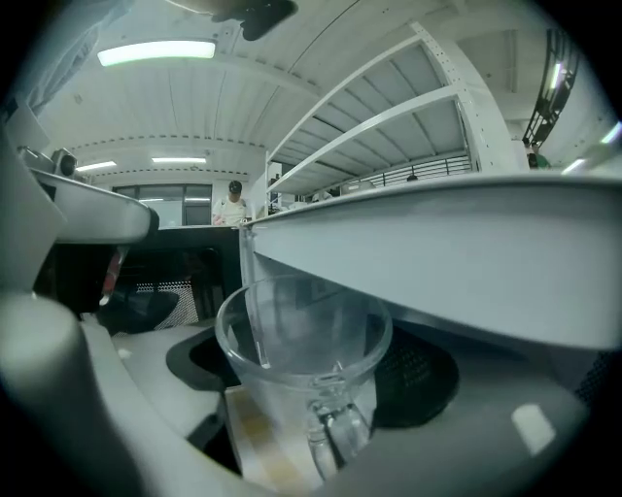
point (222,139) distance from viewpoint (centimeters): 231.2
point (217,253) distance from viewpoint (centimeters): 14.2
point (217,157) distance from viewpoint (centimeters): 296.4
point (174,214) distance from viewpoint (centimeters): 340.8
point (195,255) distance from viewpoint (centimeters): 13.4
